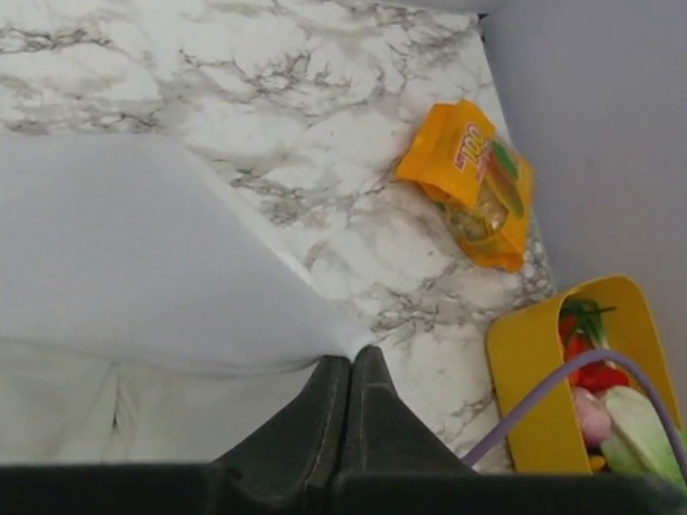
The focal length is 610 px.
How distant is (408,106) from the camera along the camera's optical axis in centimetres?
74.2

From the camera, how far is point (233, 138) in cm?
58.8

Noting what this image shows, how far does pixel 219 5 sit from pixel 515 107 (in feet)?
1.549

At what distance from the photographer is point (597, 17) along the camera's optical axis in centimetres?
77.7

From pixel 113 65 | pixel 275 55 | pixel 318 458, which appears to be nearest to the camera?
pixel 318 458

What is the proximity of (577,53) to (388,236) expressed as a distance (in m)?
0.389

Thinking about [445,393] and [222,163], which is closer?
[222,163]

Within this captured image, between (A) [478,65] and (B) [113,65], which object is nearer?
(B) [113,65]

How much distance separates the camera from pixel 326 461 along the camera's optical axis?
0.257 feet

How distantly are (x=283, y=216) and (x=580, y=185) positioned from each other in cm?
45.9

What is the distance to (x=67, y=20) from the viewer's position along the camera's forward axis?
0.522m

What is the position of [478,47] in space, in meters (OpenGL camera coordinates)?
(0.191, 0.296, -0.855)

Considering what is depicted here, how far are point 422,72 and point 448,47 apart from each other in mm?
75

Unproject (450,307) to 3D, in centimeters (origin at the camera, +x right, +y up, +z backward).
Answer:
(12.6, -5.9, -70.6)

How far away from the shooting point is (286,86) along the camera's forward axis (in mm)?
639

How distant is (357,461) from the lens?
3.04 inches

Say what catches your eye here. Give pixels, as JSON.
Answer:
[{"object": "T-shirt", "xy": [67, 273]}]

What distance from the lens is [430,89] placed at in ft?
2.534
